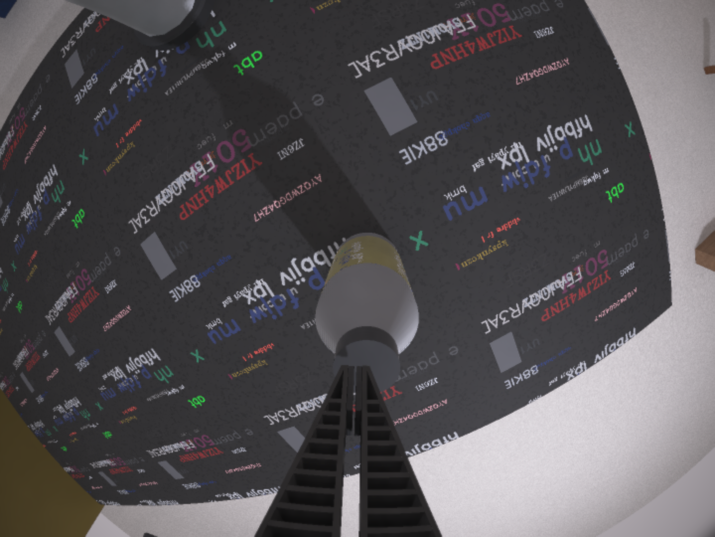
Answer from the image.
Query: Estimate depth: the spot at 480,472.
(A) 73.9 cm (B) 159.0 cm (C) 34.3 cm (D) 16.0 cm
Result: (B) 159.0 cm
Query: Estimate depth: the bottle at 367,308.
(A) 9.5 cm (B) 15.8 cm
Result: (B) 15.8 cm
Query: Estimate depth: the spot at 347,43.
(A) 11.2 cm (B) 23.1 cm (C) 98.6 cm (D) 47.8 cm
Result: (B) 23.1 cm
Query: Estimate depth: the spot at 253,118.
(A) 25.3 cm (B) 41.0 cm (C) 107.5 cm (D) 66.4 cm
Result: (A) 25.3 cm
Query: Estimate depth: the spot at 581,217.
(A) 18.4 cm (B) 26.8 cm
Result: (B) 26.8 cm
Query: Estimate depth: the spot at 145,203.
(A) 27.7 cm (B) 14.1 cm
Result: (A) 27.7 cm
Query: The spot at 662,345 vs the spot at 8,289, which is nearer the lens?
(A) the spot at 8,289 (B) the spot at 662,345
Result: (A) the spot at 8,289
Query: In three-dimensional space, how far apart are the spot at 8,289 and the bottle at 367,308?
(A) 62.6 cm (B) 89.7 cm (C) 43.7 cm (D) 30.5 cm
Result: (A) 62.6 cm
